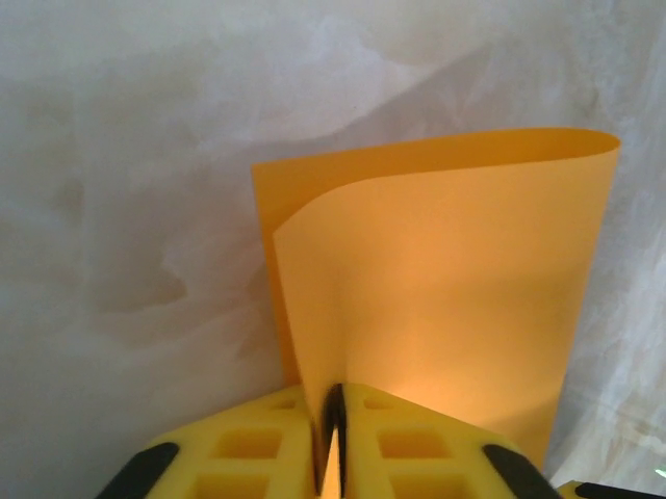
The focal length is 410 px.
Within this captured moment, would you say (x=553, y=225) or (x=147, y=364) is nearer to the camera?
(x=147, y=364)

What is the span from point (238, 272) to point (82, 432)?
3.7cm

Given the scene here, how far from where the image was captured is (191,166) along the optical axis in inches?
2.73

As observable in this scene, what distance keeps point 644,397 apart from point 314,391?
0.252 meters

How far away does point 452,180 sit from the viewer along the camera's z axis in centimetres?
10.5

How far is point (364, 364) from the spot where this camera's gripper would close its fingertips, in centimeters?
1.3

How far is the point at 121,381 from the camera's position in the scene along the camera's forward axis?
69 millimetres

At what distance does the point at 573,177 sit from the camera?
136mm

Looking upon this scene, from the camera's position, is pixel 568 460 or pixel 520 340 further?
pixel 568 460

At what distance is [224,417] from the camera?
0.073 m

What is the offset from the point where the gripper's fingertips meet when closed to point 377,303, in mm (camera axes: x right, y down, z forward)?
(12, -22, 6)

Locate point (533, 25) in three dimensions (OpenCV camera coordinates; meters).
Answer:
(0.059, -0.065, 0.116)

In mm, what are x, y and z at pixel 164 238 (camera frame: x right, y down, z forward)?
(-27, -2, 69)

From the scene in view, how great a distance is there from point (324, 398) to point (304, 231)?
0.035 metres

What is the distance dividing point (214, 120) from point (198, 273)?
27mm

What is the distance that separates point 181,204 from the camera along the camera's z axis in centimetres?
6.9

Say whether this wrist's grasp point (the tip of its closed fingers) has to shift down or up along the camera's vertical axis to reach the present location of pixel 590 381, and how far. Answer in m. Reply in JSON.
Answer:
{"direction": "down", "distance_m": 0.025}

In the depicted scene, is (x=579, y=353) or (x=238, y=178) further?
(x=579, y=353)

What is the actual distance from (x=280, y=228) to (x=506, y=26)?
0.086 m

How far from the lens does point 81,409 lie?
0.217 ft

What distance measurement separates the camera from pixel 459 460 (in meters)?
0.060

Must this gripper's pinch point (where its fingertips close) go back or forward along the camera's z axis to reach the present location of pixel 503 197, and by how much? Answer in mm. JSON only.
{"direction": "forward", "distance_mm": 24}

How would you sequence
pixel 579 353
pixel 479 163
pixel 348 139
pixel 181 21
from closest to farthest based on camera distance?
1. pixel 181 21
2. pixel 348 139
3. pixel 479 163
4. pixel 579 353

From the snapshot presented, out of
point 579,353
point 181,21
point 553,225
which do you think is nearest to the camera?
point 181,21

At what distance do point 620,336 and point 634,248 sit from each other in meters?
0.044

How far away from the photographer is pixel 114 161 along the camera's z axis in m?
0.063

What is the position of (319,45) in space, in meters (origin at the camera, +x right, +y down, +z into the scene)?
(-0.001, -0.040, 0.079)
